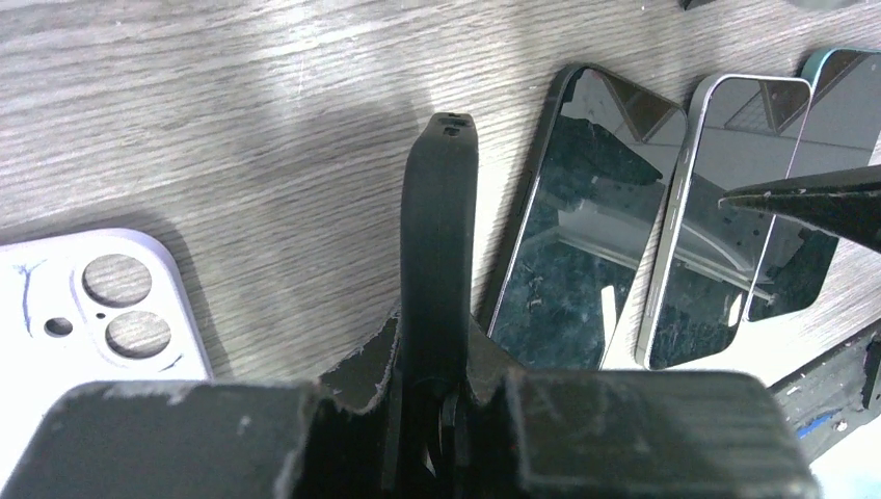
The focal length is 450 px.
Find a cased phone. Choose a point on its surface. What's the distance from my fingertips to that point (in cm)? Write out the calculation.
Where the fingertips would meet: at (430, 306), depth ~ 14.9 cm
Cased phone: at (747, 111), depth ~ 19.7 cm
Forward = object depth - fingertip depth = 19.7 - 14.9 = 4.8 cm
Right of the fingertips ~ 13.9 cm
Down from the fingertips ~ -8.0 cm
Distance = sqrt(forward**2 + right**2 + down**2) = sqrt(4.8**2 + 13.9**2 + (-8.0)**2) = 16.7 cm
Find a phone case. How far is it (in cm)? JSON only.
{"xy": [50, 363], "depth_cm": 12.4}
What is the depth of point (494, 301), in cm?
17.8
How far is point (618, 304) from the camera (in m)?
0.204
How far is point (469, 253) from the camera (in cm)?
8.0
